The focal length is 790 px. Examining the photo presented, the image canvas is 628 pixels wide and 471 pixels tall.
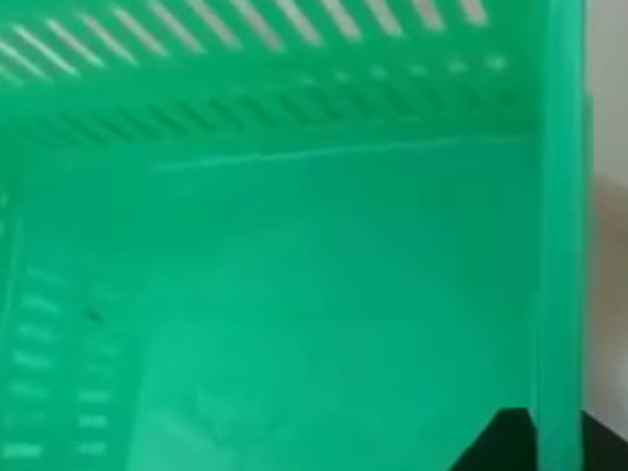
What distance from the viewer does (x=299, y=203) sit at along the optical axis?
0.193 meters

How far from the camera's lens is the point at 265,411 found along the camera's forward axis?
18.6 centimetres

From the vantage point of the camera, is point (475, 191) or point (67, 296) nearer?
point (475, 191)

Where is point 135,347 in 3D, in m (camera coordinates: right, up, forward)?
(-0.043, -0.028, 0.205)

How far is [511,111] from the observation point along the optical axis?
0.164m

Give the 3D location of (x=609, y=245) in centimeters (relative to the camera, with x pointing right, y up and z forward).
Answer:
(7.8, -0.2, 20.1)

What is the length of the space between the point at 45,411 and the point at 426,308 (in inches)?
4.04

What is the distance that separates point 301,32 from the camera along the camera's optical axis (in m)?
0.153

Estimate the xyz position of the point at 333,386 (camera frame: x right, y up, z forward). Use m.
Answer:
(0.005, -0.034, 0.180)

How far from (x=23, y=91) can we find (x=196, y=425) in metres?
0.084

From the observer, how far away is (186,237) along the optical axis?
8.02 inches

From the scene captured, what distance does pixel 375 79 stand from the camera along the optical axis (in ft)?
0.536

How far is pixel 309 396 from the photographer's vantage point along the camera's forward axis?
182mm

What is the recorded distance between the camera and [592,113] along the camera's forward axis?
0.657ft

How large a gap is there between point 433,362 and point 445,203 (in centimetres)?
3.6

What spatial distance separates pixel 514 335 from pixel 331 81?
6.5 centimetres

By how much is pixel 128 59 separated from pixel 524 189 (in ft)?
0.279

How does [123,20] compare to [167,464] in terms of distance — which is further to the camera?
[167,464]

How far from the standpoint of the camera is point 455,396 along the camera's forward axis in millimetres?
166

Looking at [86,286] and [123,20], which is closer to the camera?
[123,20]

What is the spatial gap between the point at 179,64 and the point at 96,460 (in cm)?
9.9
